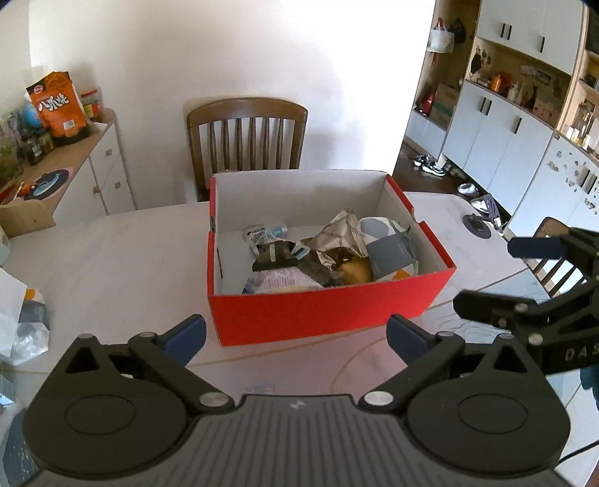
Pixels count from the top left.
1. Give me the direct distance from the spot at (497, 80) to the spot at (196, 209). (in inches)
102
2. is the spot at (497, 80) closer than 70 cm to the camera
nope
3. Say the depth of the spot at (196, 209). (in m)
0.48
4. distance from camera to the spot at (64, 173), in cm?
50
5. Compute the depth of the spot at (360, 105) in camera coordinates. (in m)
1.05
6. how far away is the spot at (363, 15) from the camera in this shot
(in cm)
75
